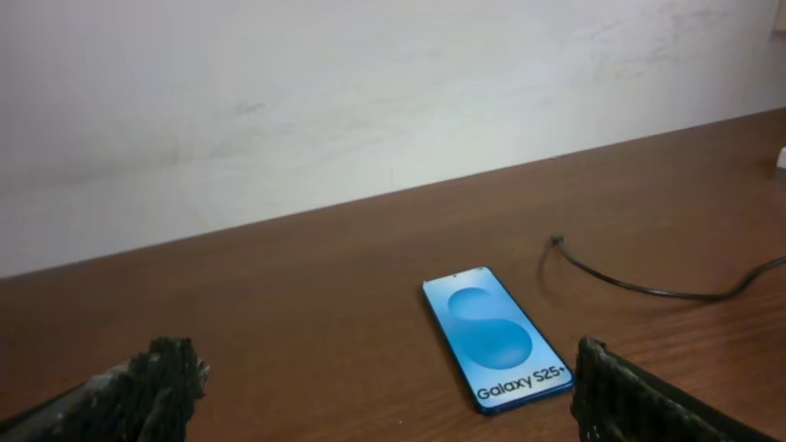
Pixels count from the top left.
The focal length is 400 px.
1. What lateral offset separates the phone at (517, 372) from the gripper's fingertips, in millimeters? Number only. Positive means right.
+93
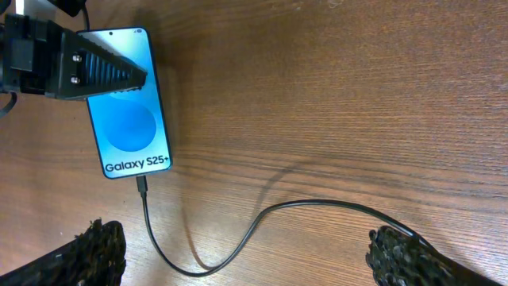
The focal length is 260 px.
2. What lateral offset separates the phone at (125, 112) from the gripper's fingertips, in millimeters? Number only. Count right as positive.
-135
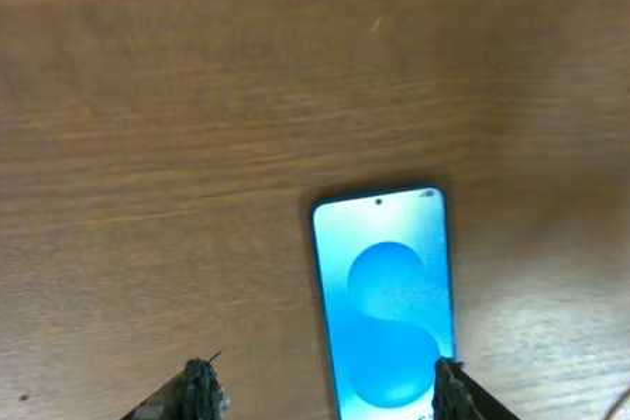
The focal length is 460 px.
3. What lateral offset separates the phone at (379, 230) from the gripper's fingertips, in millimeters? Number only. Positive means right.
+25
